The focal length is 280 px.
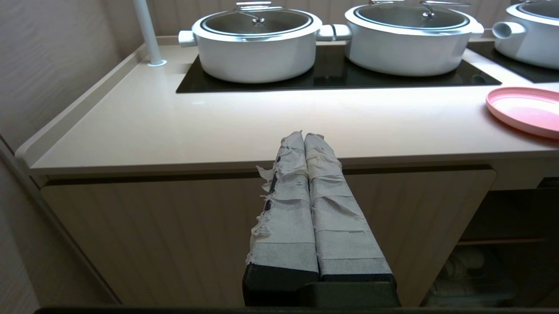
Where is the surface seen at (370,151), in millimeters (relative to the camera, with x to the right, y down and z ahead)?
(154, -16, 486)

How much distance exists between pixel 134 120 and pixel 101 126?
6.1 cm

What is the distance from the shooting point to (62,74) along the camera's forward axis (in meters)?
0.619

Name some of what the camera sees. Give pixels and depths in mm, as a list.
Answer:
- closed door [175, 236]: 565 mm

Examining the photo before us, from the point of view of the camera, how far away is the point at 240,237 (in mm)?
577

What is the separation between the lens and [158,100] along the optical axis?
2.136 ft

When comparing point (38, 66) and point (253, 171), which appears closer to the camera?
point (253, 171)

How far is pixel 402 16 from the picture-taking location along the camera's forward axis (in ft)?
2.798

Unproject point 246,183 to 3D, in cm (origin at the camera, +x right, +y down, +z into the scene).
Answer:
(-5.6, 3.8, 49.1)

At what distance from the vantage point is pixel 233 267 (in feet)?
2.102

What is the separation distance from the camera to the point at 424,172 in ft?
1.646

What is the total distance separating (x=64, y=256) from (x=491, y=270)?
127.7cm

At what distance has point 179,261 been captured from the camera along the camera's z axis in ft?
2.031

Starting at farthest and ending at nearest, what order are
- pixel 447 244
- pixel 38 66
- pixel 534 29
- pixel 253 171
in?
pixel 534 29, pixel 447 244, pixel 38 66, pixel 253 171

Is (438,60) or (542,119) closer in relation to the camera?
(542,119)

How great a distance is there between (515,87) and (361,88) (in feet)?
1.084

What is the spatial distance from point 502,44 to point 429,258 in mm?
659

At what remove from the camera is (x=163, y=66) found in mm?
819
